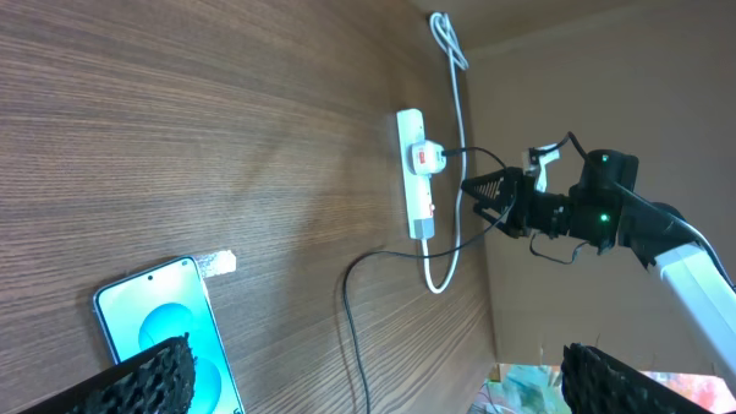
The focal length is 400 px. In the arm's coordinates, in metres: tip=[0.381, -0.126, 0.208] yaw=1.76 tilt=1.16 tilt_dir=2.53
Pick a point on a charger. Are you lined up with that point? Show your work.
Charger: at (356, 331)
Where the gripper would land, going straight down: (25, 333)
Offset right in the picture ≈ 0.317 m
Offset up in the picture ≈ -0.007 m
Picture right, in the arm's axes = (cos(yaw), sin(yaw)) = (cos(1.76), sin(1.76)) = (-0.188, 0.982)
Picture up, in the arm's axes = (-sin(yaw), cos(yaw)) = (-0.982, -0.188)
Move = offset right × picture right + offset up × picture up = 0.317 × (-0.188, 0.982) + (-0.007) × (-0.982, -0.188) = (-0.053, 0.313) m
Goal = tip + move = (0.381, -0.126) + (-0.053, 0.313) = (0.328, 0.187) m
Distance to move = √((-0.053)² + 0.313²) = 0.317 m
Lined up (within 0.02 m)? 0.317 ≥ 0.02, so no
